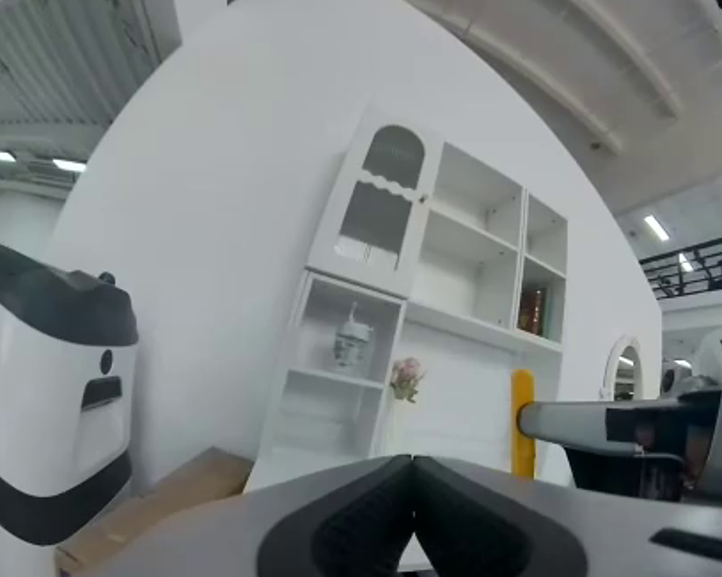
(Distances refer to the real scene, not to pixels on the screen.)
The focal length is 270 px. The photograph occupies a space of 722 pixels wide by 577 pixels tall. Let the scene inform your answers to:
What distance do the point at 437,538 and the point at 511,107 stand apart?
2.202m

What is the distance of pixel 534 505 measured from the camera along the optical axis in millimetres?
51

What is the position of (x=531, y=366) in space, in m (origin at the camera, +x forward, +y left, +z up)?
(0.989, -0.743, -0.334)

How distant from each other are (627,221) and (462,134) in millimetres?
6172

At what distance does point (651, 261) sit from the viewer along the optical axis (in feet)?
10.388

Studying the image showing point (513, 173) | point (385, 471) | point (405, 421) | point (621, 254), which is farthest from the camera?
point (621, 254)

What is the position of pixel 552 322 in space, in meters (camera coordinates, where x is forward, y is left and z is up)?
(0.932, -0.793, -0.124)

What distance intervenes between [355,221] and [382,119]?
0.427 meters

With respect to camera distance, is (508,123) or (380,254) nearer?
(380,254)

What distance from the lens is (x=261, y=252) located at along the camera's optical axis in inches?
37.62

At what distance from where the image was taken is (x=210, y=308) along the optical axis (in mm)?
881

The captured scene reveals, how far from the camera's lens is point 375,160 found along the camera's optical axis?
33.23 inches

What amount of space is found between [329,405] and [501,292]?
2.526 ft

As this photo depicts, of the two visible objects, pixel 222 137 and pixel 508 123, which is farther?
pixel 508 123

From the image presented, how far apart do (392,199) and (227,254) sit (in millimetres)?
593

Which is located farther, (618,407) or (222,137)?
(222,137)

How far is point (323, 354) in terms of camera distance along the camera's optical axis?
3.024ft

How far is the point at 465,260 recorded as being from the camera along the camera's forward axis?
1.099 meters

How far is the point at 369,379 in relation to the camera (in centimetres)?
78.7

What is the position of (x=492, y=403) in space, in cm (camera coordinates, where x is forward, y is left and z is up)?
(100.6, -56.6, -50.2)

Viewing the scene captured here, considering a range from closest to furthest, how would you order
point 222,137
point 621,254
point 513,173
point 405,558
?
1. point 405,558
2. point 222,137
3. point 513,173
4. point 621,254

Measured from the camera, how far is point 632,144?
11.436 ft

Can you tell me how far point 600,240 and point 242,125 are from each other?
223.2 cm
